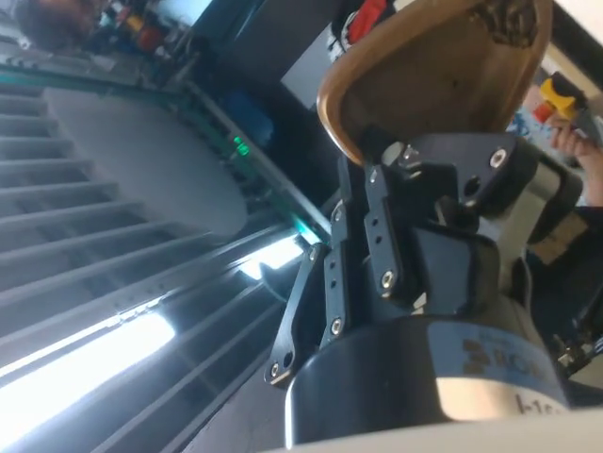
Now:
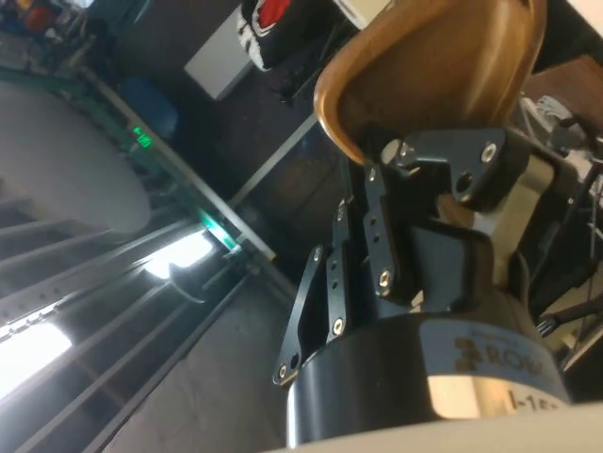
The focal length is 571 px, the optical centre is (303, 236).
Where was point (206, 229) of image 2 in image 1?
[299, 234]
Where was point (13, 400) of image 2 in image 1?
[122, 382]
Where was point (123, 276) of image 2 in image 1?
[221, 275]
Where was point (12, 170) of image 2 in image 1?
[126, 177]
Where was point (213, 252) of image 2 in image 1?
[304, 255]
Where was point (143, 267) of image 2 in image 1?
[239, 268]
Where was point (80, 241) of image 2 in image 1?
[183, 242]
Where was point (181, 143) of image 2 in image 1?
[276, 151]
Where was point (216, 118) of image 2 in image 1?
[309, 126]
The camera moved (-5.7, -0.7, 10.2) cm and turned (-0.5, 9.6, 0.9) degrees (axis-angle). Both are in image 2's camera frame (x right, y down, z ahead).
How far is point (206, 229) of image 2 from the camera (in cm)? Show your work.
Same point in image 1: (299, 234)
Lens distortion: small
With the camera's turn undone = (299, 234) rotated by (0.5, -9.6, -0.9) degrees = (202, 230)
Shift in x = 202 - 206 = -4 px, too small to triangulate
Depth by eye ≈ 443.0 cm
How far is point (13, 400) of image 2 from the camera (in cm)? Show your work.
Same point in image 1: (122, 382)
Lens distortion: small
With the camera's turn undone = (122, 382) rotated by (0.5, -9.6, -0.9) degrees = (13, 391)
Shift in y = 391 - 400 = -9 px, too small to triangulate
Depth by eye ≈ 204.9 cm
